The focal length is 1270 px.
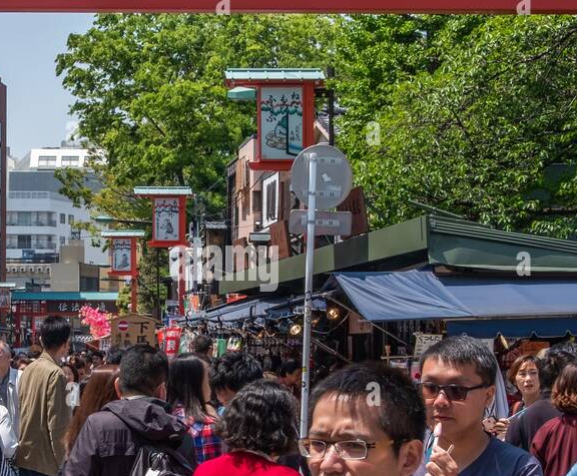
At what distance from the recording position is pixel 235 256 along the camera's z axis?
2062 inches

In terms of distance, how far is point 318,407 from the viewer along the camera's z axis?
2977 mm

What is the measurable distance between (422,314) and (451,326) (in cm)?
73

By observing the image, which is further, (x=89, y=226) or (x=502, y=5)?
(x=89, y=226)

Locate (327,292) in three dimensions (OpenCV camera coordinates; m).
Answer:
(0.41, 0.57, 13.44)

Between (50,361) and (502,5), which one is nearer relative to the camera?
(50,361)

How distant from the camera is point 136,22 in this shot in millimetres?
41593

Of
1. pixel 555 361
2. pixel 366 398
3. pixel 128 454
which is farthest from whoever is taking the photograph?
pixel 555 361

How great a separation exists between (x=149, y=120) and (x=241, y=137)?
3226mm

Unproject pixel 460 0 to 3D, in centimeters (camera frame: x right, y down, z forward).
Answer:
(198, -274, 1499)

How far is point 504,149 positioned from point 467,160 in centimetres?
58

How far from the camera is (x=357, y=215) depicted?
2529cm

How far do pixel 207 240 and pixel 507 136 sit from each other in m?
40.5

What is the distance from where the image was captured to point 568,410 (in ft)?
22.4

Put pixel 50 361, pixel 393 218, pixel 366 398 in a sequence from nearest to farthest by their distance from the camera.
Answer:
pixel 366 398, pixel 50 361, pixel 393 218

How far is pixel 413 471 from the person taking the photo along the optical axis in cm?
293

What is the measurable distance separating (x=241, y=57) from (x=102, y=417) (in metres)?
37.6

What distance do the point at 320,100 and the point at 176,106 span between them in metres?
10.4

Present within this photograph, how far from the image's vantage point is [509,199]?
1764 centimetres

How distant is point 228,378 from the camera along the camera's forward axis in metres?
6.33

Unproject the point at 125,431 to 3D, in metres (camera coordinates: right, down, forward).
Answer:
(-0.66, 0.78, 5.08)

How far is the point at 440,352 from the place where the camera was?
4.13 meters

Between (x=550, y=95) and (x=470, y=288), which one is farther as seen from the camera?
(x=550, y=95)
